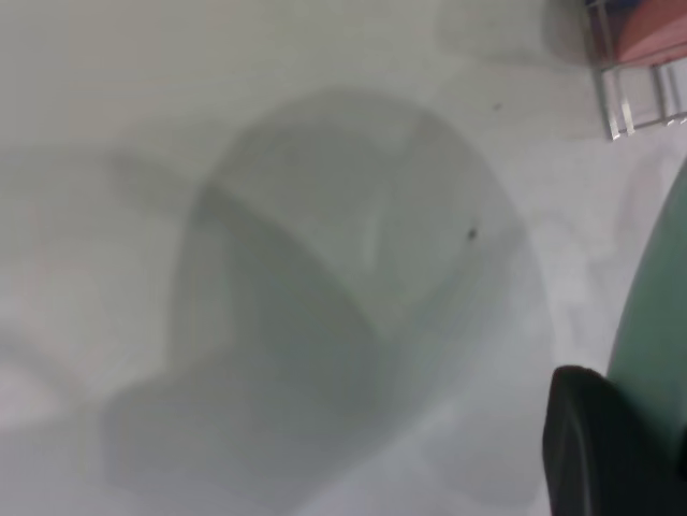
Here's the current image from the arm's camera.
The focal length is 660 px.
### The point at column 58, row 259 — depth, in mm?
166

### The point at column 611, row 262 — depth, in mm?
370

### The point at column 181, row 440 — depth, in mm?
185

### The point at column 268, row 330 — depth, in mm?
207

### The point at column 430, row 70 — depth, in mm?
273

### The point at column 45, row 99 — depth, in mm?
166

